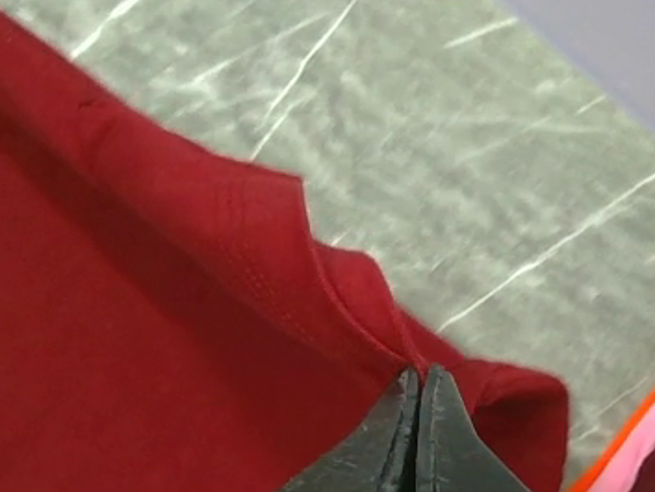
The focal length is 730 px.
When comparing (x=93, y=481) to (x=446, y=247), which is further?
(x=446, y=247)

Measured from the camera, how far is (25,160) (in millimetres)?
390

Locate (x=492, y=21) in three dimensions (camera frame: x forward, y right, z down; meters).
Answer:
(0.493, 0.112, -0.152)

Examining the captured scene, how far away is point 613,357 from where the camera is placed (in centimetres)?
41.1

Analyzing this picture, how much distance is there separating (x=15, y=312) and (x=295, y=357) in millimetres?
130

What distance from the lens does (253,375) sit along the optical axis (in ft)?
1.198

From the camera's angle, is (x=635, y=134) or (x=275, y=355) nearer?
(x=275, y=355)

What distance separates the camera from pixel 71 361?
0.356 m

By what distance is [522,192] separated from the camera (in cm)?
44.4

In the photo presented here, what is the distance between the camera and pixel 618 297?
42.8 centimetres

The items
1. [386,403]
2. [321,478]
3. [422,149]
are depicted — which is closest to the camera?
[321,478]

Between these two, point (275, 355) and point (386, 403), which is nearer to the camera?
point (386, 403)

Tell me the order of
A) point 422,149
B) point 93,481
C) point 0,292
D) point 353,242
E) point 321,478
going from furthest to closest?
point 422,149 → point 353,242 → point 0,292 → point 93,481 → point 321,478

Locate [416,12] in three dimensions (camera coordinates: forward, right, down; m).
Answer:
(0.483, 0.059, -0.152)

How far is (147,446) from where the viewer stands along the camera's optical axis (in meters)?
0.346

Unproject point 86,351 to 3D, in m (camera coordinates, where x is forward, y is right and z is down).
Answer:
(0.358, -0.110, 0.050)

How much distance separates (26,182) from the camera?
0.386 metres

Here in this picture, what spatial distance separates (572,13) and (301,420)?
316 millimetres

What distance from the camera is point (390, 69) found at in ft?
1.514

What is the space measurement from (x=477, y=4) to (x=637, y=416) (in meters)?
0.291

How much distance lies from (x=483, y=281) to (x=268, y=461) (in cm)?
15.8

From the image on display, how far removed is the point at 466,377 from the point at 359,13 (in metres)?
0.244
